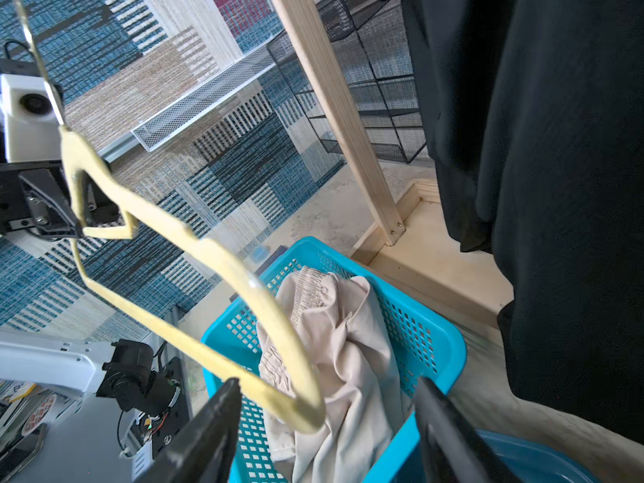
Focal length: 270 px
### L/R offset to the teal basket near (427, 343) from the tips in centimeters?
11.4 right

### Determine the axial distance between the fingertips and the teal basket near (427, 343). (in centimeters) Just the number.
17.1

